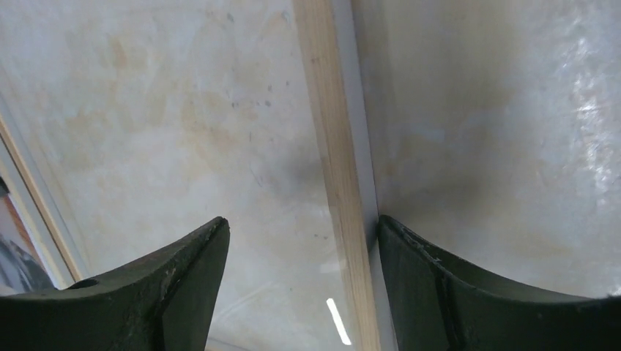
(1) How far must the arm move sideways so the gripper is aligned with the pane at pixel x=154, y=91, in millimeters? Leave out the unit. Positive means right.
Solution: -88
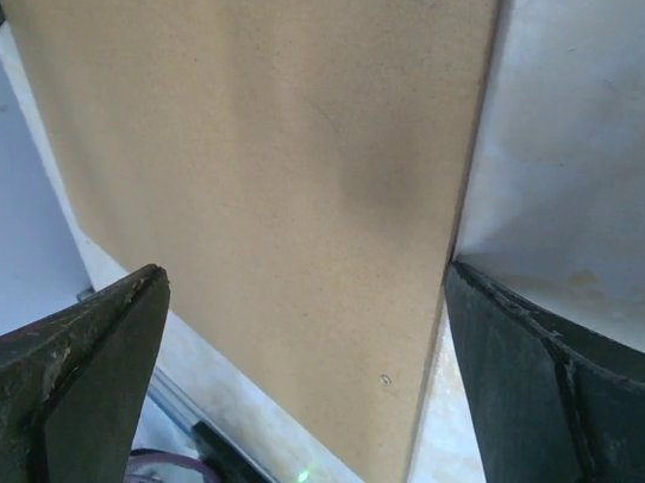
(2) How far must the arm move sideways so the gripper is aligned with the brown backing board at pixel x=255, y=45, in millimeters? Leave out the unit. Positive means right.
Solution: -16
